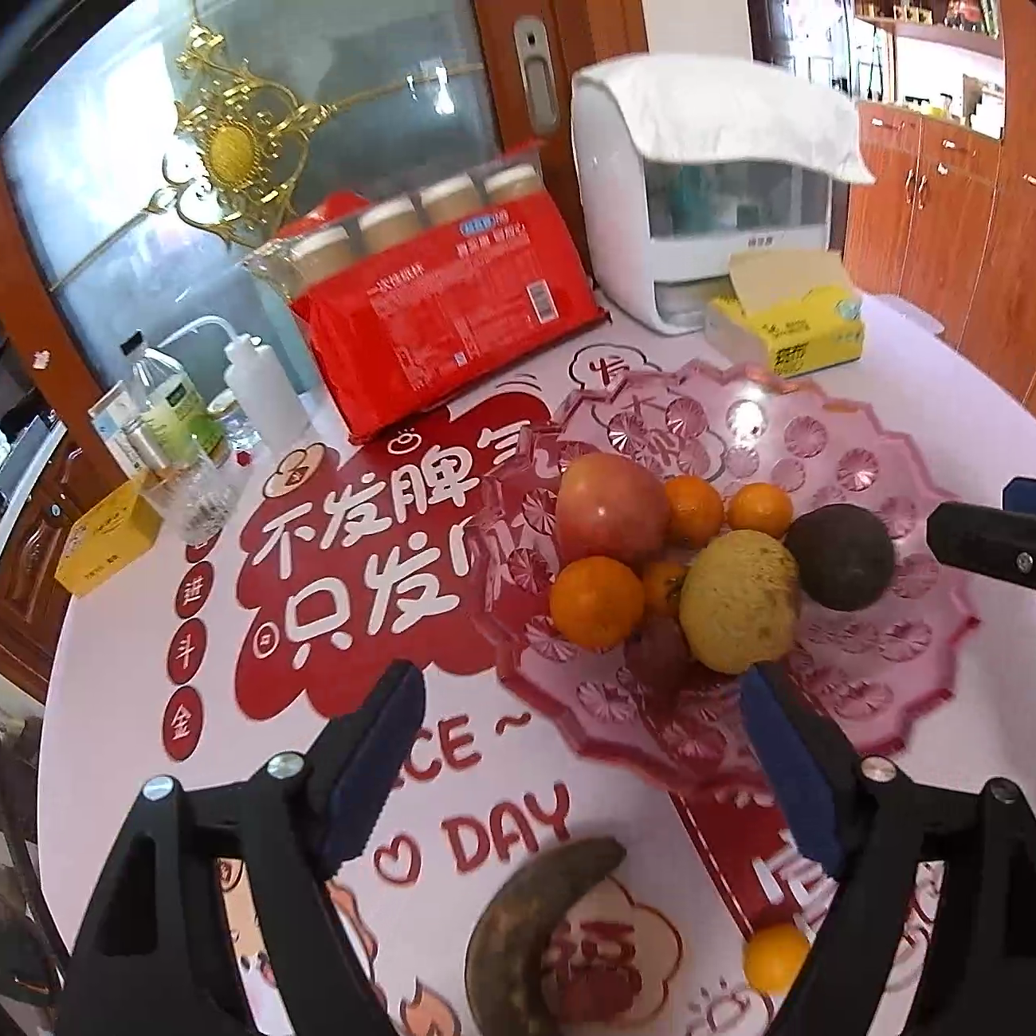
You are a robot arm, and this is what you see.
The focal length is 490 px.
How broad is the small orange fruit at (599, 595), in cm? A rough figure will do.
~4 centimetres
